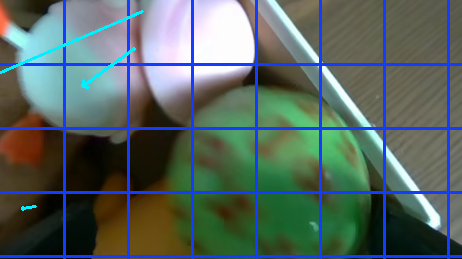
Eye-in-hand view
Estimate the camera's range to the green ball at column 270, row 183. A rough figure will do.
9 cm
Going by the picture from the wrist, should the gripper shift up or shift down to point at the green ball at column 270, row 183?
up
